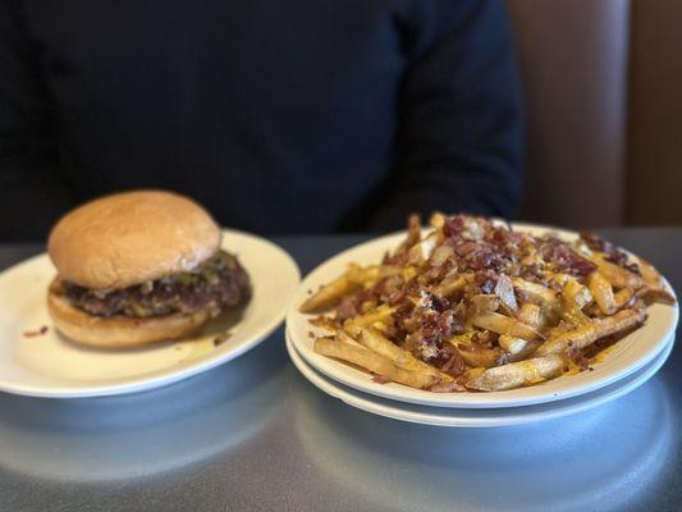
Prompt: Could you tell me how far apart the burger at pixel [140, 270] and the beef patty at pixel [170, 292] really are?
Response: 1.0 inches.

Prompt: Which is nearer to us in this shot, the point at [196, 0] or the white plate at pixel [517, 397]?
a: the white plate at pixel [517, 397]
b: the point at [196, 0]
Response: a

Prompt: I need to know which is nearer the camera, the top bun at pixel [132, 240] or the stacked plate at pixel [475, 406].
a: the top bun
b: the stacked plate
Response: b

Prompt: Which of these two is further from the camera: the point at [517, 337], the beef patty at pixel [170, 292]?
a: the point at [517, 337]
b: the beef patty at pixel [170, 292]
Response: b

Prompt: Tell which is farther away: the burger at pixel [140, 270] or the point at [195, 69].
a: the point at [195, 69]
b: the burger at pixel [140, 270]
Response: a

